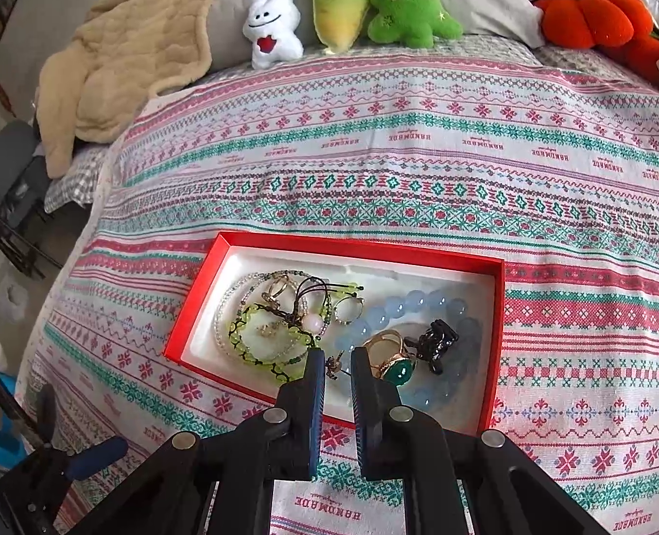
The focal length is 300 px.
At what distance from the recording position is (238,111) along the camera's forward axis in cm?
36.4

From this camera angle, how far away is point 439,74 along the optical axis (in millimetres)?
276

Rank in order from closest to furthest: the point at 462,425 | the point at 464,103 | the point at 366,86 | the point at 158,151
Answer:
1. the point at 462,425
2. the point at 464,103
3. the point at 366,86
4. the point at 158,151

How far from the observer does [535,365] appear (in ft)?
0.471

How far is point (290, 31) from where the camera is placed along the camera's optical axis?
1.454 ft

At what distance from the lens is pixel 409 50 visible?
38.8cm

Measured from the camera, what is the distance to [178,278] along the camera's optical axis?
244mm

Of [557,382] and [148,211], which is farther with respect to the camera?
[148,211]

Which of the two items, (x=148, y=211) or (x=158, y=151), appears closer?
(x=148, y=211)

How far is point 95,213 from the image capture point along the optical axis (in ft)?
1.737

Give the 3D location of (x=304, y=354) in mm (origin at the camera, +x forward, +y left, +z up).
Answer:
(151, 13, -45)

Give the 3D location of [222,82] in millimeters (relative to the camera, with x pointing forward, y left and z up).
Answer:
(405, 179, 308)

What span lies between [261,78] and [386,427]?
454 mm

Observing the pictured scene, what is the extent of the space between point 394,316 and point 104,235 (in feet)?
1.367

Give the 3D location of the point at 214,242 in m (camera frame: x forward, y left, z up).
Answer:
(0.194, 0.079, 0.018)

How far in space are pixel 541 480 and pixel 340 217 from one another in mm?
212

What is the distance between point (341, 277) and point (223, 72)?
0.676 metres

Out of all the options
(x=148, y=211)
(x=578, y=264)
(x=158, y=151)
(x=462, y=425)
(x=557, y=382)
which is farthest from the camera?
(x=158, y=151)

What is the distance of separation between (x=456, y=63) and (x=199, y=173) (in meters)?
0.344

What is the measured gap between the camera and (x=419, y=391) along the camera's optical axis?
128 mm

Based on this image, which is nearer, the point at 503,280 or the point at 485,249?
the point at 503,280

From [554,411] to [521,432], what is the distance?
2.5 cm

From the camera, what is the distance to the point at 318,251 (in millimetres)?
178
